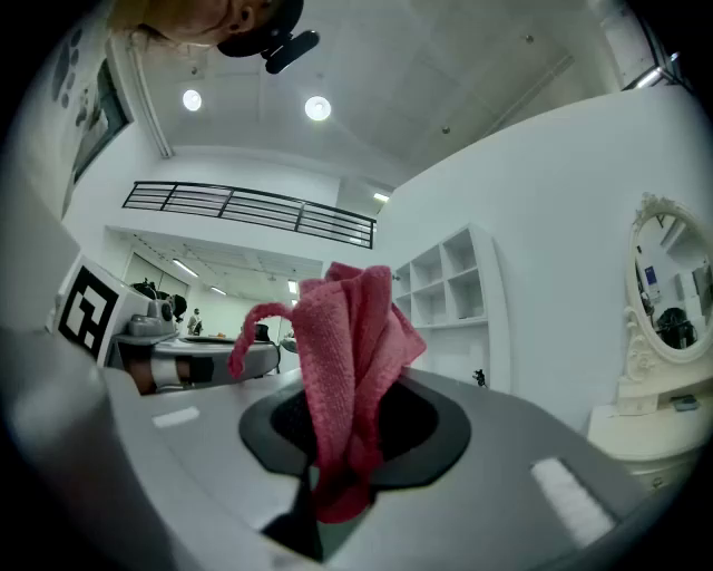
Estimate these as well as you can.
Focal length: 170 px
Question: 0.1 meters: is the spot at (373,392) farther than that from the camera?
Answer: No

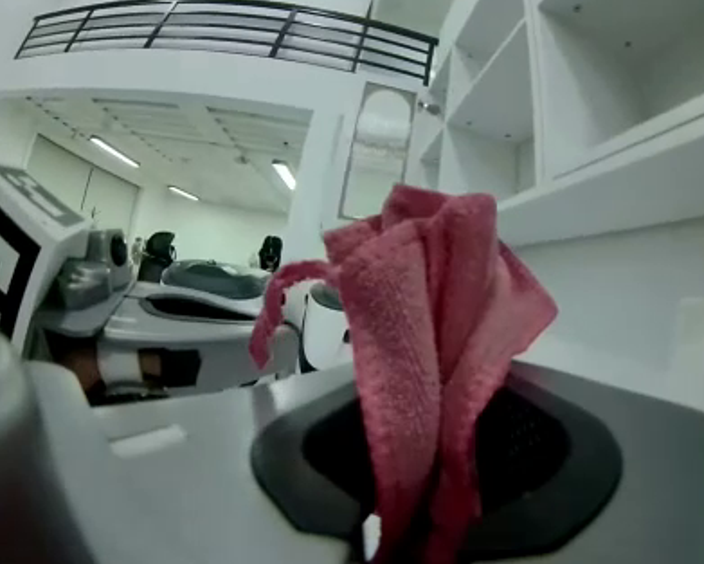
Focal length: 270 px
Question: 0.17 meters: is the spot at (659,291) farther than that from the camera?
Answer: Yes

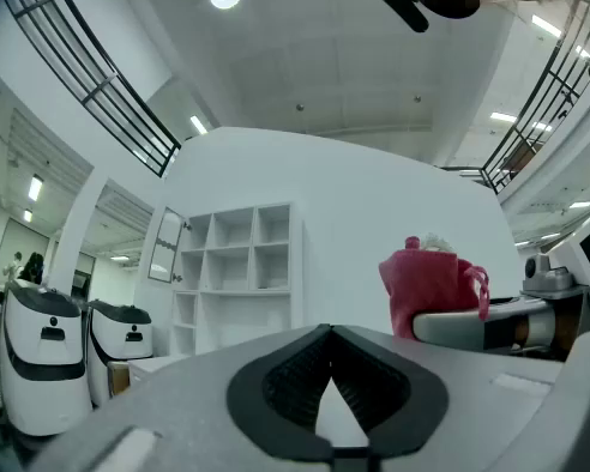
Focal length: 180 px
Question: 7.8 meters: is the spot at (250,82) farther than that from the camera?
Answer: No

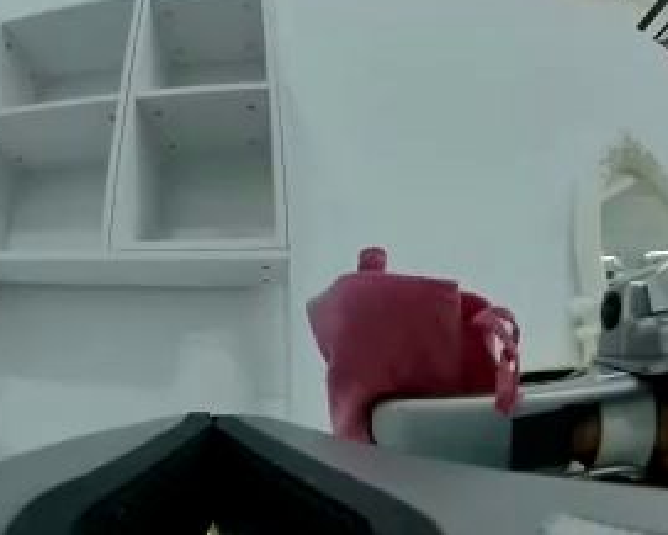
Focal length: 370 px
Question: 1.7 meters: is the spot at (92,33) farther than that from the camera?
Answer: No

